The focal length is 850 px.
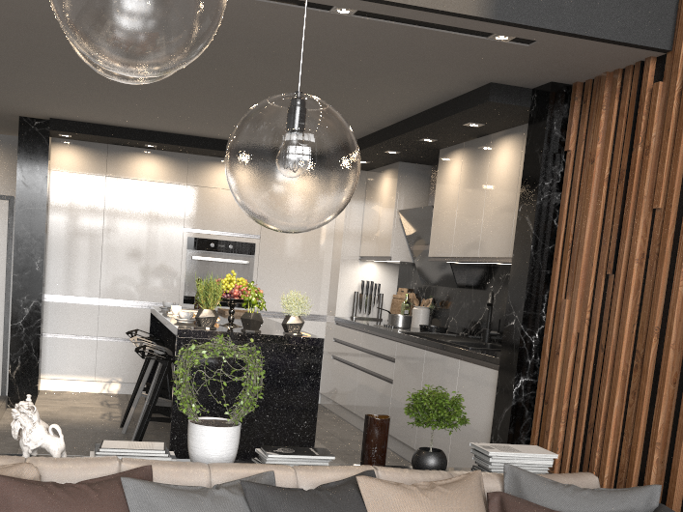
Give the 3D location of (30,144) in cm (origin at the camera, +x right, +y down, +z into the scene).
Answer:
(-267, -95, 736)

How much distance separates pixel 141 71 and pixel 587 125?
3.77m

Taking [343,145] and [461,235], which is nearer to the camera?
[343,145]

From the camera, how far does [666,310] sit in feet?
12.4

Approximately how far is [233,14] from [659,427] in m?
2.61

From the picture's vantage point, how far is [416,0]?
12.0 ft

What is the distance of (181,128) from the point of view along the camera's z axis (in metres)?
7.27

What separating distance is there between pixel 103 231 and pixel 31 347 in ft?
4.16

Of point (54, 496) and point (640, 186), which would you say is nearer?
point (54, 496)

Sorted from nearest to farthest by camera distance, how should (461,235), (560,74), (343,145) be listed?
(343,145), (560,74), (461,235)

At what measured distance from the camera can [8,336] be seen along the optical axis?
8.58 m

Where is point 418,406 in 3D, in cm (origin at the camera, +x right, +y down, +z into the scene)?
(33, 64, 361)

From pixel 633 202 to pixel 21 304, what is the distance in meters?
5.31

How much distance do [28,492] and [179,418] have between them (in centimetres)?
239

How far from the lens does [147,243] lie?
7.96 m

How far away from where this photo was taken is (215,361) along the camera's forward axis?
16.4ft

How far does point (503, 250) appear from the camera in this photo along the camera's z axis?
5426 mm

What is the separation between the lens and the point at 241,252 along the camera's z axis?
26.9 ft

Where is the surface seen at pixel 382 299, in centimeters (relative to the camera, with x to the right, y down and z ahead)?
(39, 43, 824)

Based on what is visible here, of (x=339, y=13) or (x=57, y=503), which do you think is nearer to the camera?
(x=57, y=503)

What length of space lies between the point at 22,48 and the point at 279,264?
3817mm

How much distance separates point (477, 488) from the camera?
315cm

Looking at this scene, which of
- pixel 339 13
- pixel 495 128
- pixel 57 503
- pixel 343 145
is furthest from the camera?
pixel 495 128
